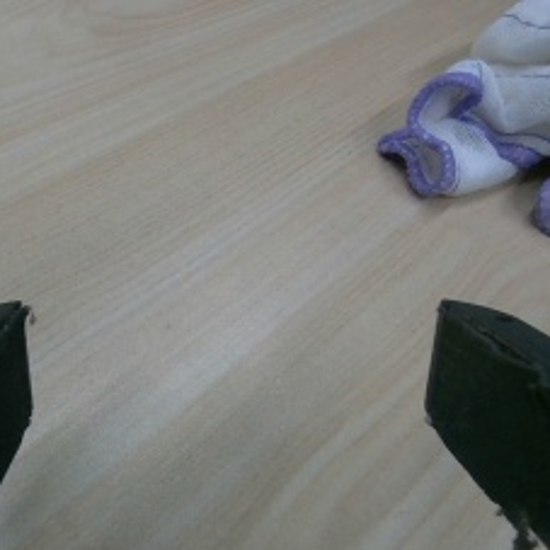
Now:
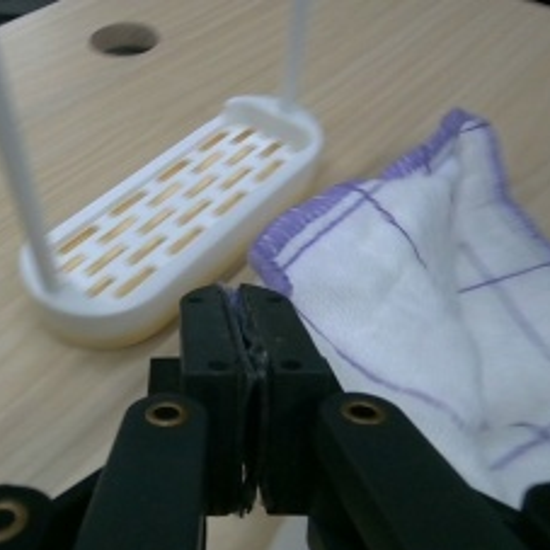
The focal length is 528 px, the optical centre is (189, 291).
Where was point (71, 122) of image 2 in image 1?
out of view
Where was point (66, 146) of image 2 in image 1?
out of view
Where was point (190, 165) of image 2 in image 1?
out of view
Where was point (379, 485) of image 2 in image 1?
on the gripper
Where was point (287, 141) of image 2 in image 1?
out of view
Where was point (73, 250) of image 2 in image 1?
out of view
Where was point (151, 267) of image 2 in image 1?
out of view
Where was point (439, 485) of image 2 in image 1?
on the gripper
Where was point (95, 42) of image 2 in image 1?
out of view
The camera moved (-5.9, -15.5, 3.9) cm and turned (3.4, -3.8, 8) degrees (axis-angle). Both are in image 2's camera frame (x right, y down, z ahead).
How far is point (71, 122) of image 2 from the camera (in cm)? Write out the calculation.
Match in image 1: out of view, so can't triangulate
Depth: about 30.8 cm
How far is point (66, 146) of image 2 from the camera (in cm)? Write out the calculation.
Match in image 1: out of view, so can't triangulate
Depth: about 29.4 cm
